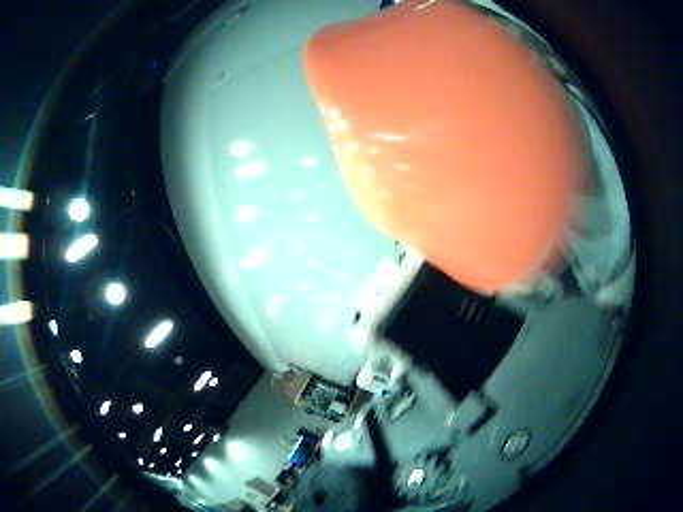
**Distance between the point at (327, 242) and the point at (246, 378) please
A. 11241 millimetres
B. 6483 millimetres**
B. 6483 millimetres

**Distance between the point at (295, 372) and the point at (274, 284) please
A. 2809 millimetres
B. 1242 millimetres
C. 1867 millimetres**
C. 1867 millimetres

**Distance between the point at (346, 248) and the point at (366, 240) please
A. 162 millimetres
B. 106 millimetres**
B. 106 millimetres

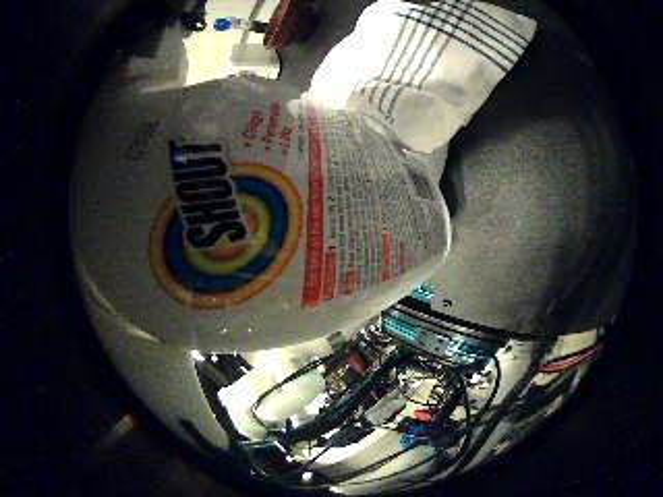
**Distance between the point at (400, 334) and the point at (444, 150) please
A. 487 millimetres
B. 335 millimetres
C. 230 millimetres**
A. 487 millimetres

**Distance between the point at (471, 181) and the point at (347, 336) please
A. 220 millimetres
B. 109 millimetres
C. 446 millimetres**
C. 446 millimetres

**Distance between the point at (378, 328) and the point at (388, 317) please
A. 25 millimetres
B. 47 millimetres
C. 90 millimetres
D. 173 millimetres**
C. 90 millimetres

